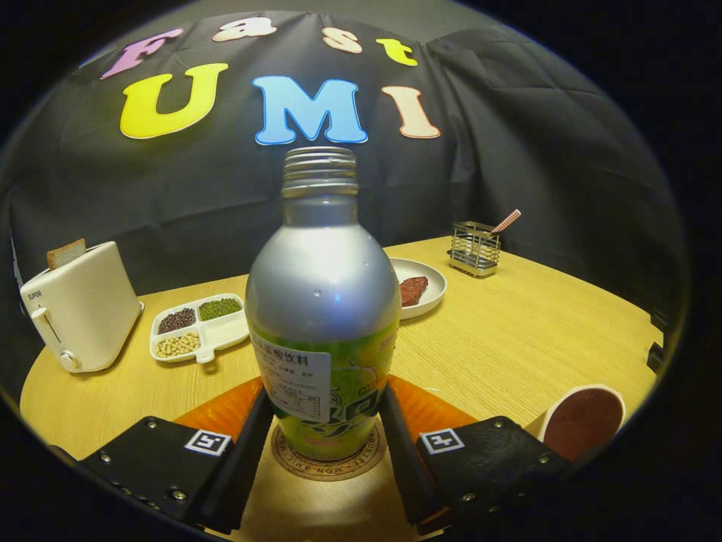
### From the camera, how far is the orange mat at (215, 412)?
8.0 centimetres

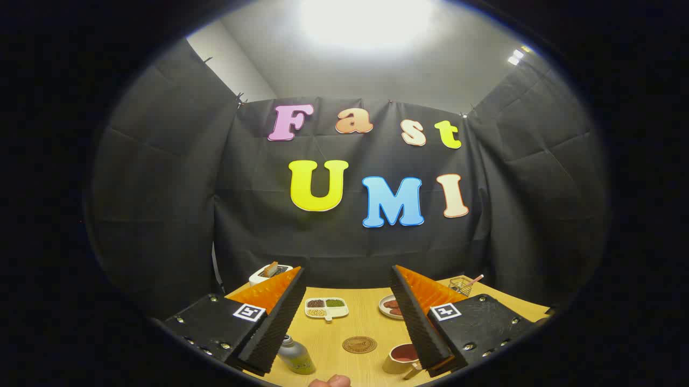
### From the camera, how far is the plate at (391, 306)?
50.5 centimetres

